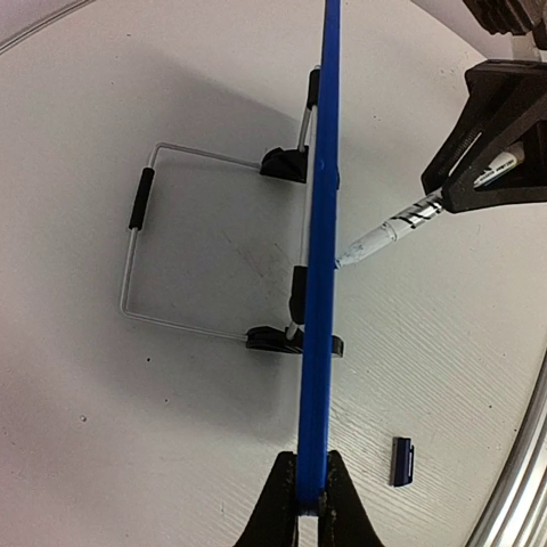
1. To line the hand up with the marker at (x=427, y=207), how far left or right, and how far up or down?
0.051 metres right; 0.038 metres up
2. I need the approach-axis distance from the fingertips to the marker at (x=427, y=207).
0.101 metres
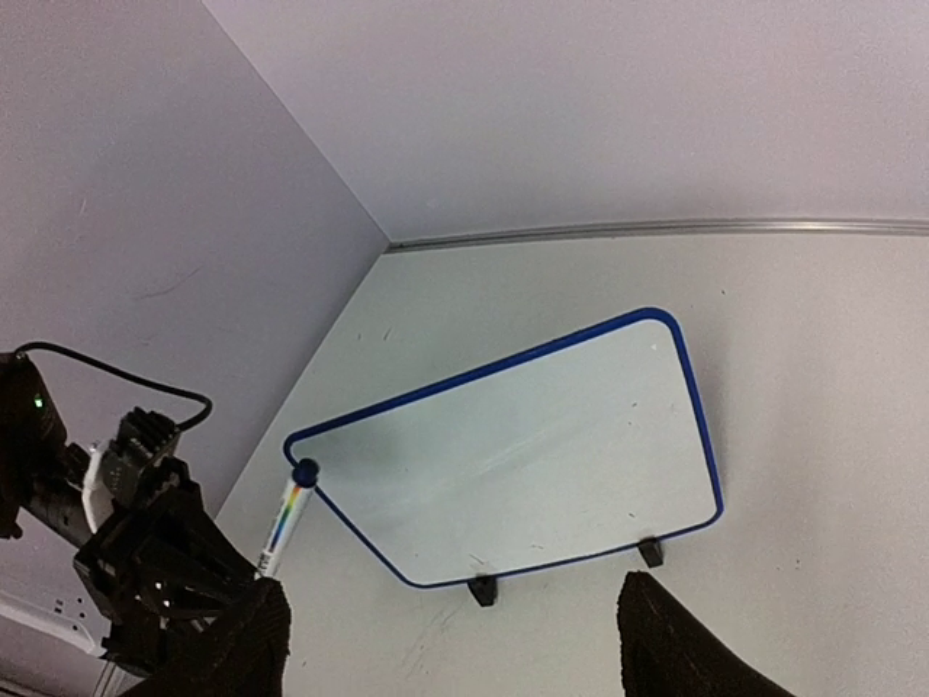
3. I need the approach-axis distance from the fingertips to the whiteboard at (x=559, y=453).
0.210 metres
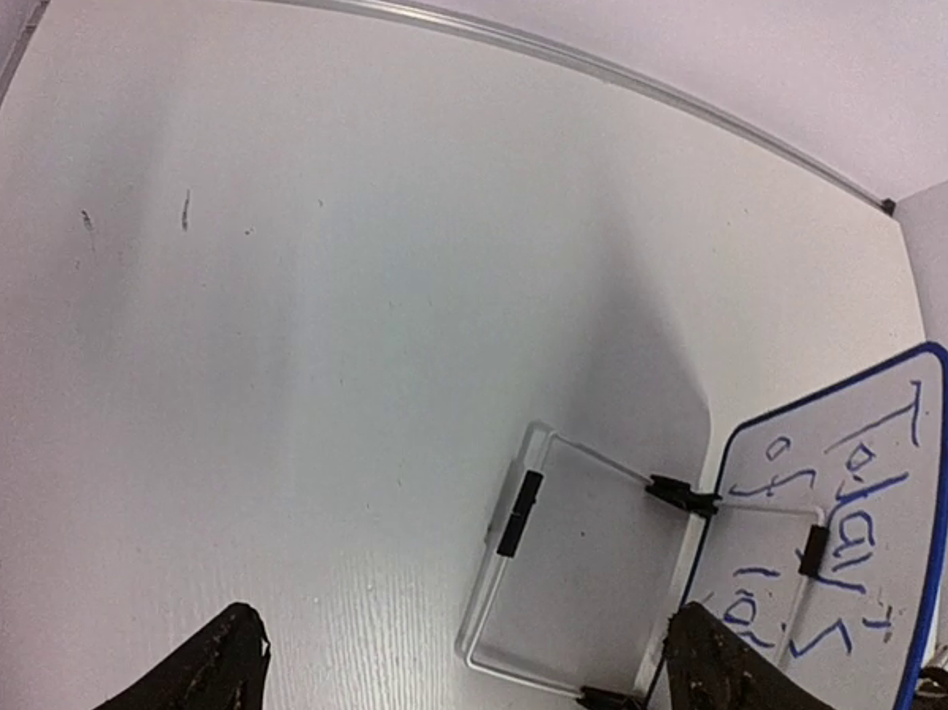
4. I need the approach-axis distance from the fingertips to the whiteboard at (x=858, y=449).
0.122 metres
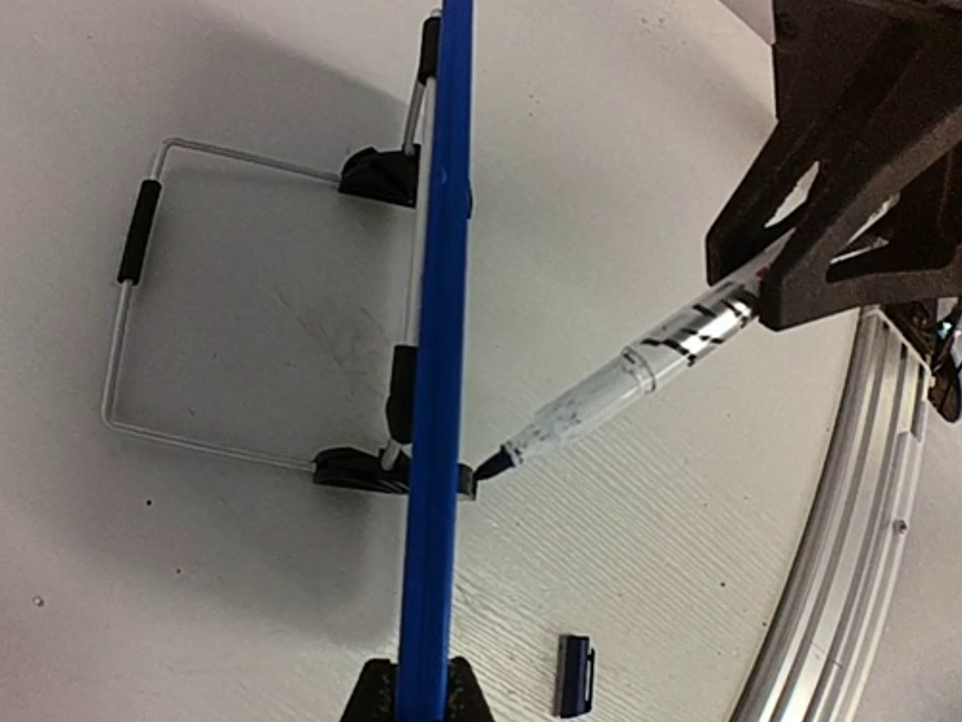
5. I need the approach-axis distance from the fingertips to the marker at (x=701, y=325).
0.042 metres
